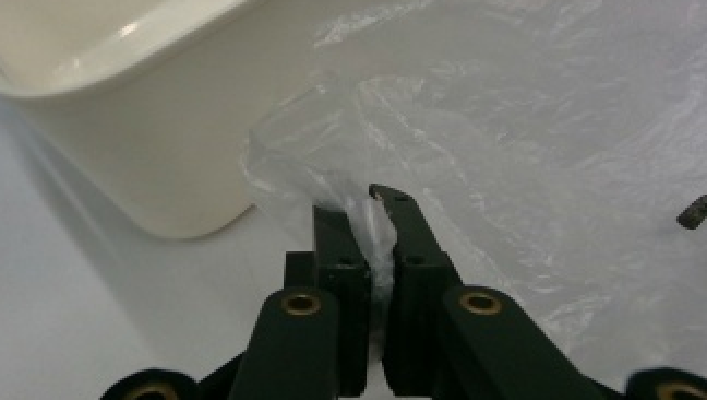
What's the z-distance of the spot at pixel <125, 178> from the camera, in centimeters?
15
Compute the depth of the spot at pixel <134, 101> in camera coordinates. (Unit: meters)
0.12
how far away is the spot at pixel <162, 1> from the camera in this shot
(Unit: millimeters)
301
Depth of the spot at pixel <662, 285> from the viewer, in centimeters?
16
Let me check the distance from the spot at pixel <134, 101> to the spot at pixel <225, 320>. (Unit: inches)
3
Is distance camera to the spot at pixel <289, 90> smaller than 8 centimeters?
Nope.
